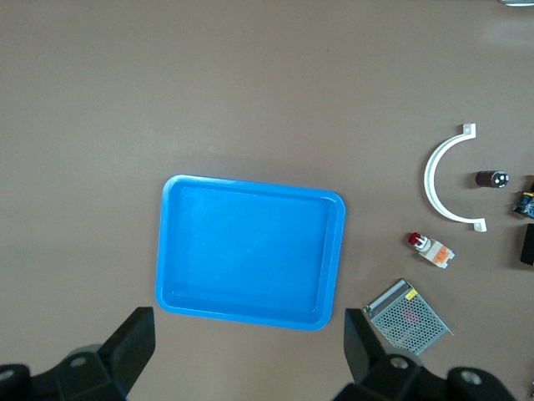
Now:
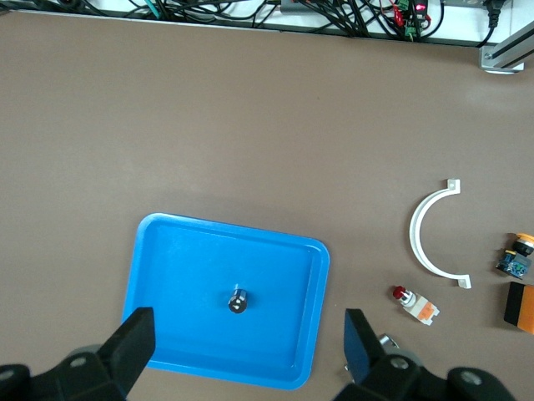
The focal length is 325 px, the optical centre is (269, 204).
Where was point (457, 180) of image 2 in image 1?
[473, 125]
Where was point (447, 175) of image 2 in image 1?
[463, 120]
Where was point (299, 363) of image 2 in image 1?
[321, 307]
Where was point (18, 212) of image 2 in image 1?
[55, 182]
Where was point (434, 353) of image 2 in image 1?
[450, 294]
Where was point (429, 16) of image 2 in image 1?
out of view
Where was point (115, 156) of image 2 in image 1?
[136, 124]
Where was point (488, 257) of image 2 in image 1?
[505, 200]
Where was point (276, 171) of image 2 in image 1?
[290, 128]
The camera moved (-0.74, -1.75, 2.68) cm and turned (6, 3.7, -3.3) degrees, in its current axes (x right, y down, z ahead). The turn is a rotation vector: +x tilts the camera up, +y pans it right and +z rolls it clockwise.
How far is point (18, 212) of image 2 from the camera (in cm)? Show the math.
In image 1: (55, 182)
Lens distortion: small
Without the rotation = (55, 182) rotated by (-6, -3.7, 3.3) degrees = (25, 202)
Disparity in y = 202 - 212 = -10 px
Pixels from centre = 202 - 204 = -2 px
Depth = (focal length × move down - pixels from centre × move ahead) / disparity = (325 × (-1.75) - (-2) × 2.68) / (-10) = (-568.75 - (-5.36)) / (-10) = -563.39 / (-10) = 56.3 cm
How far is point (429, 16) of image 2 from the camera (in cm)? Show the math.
In image 1: out of view, so can't triangulate
Depth ≈ 59.2 cm
